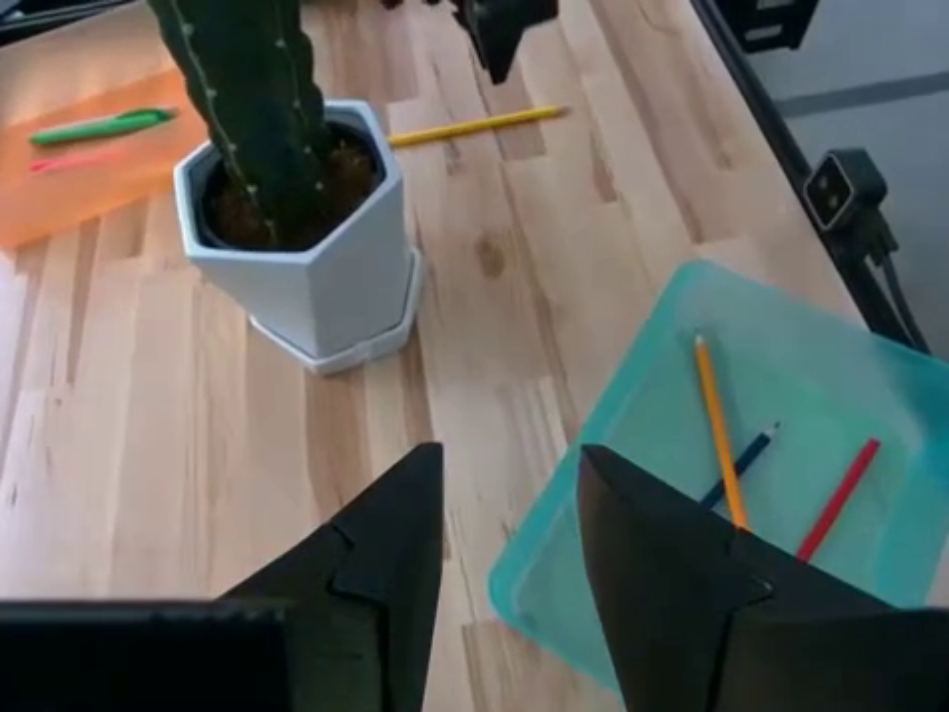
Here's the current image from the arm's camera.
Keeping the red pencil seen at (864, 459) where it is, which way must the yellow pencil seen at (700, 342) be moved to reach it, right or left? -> Right
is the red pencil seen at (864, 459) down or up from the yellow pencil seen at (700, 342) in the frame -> Down
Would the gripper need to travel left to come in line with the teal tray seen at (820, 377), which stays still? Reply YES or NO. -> NO
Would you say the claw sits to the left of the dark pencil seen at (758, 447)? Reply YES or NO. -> YES
